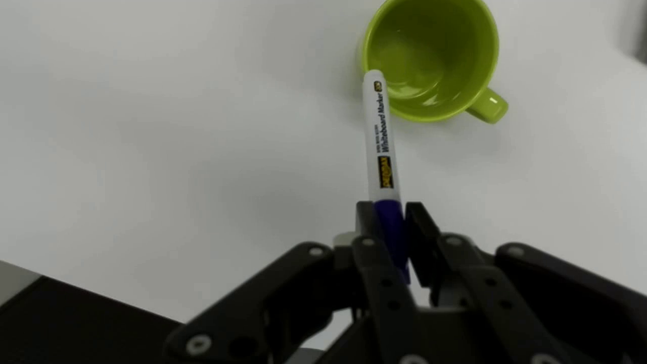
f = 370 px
What distance is pixel (x=77, y=327) from the camera at? 60.5 centimetres.
What distance is the marker at (x=381, y=136) from the camera at? 18.8 centimetres.
What distance is pixel (x=567, y=40) from the camera at? 31.6 centimetres.
What distance is pixel (x=115, y=44) from the camera at? 32.7 centimetres.
What distance is pixel (x=325, y=39) from the camera at? 32.1 centimetres.
What distance is pixel (x=361, y=254) from the camera at? 12.1 centimetres.
